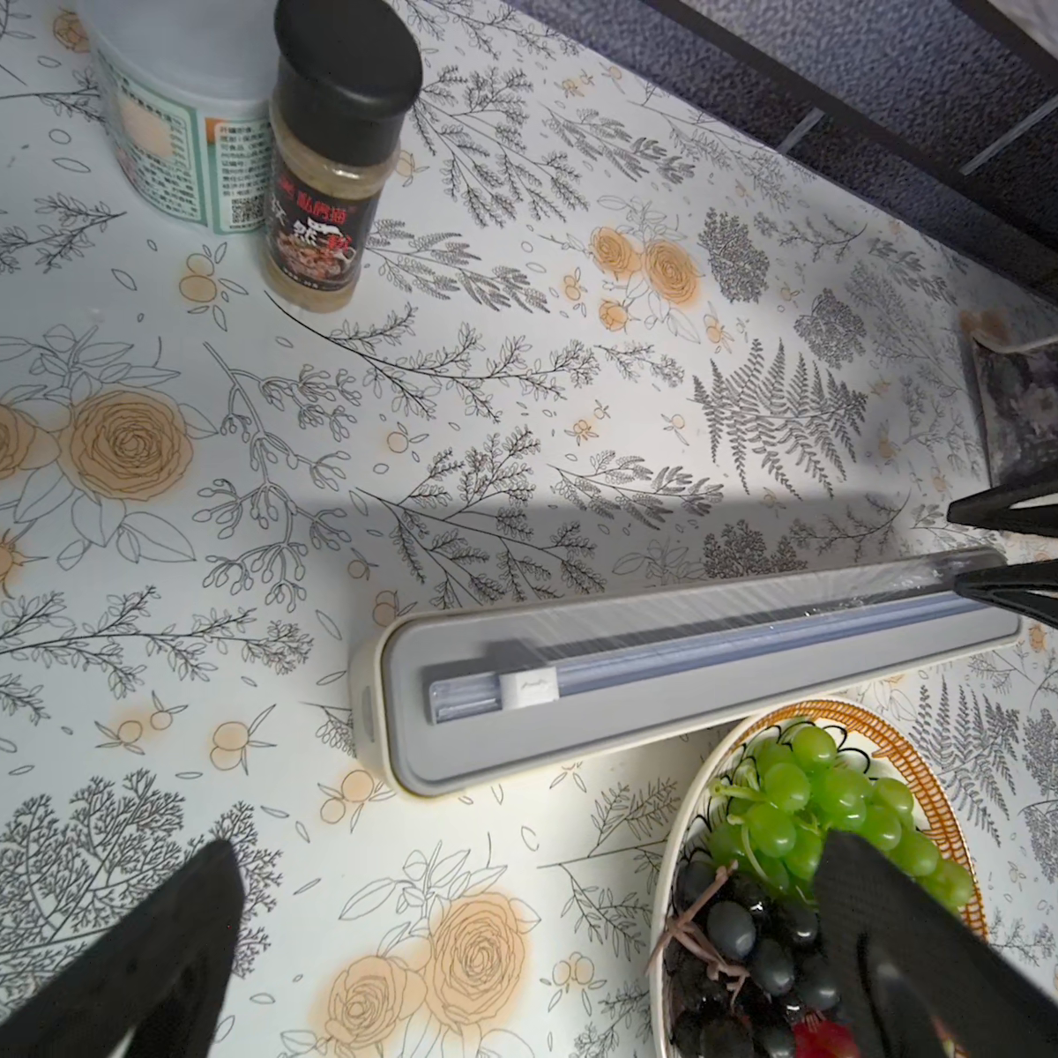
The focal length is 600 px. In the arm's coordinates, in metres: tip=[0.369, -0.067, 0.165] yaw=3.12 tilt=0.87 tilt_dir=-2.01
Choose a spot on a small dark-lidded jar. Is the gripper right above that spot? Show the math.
Small dark-lidded jar: at (350, 71)
Spot straight below the gripper: (354, 784)
Gap right in the picture ≈ -0.037 m
Gap up in the picture ≈ 0.178 m
Picture right, in the arm's axes = (cos(yaw), sin(yaw)) = (cos(3.12), sin(3.12)) = (-1.000, 0.022)
Picture up, in the arm's axes = (-sin(yaw), cos(yaw)) = (-0.022, -1.000)
Move = gap right × picture right + gap up × picture up = -0.037 × (-1.000, 0.022) + 0.178 × (-0.022, -1.000) = (0.033, -0.179) m
New position = tip + move = (0.369, -0.067) + (0.033, -0.179) = (0.402, -0.246) m
Distance to move = √(0.033² + (-0.179)²) = 0.182 m
Lined up (within 0.02 m)? 0.182 ≥ 0.02, so no
